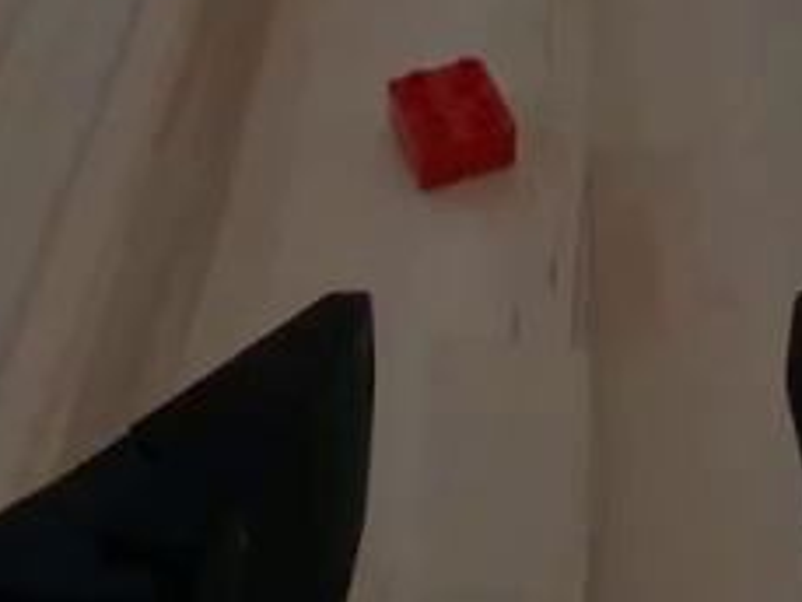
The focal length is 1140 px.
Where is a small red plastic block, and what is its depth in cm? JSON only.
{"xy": [453, 113], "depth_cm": 34.9}
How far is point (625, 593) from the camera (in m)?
0.278
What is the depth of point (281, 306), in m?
0.328
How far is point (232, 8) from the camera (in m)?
0.406
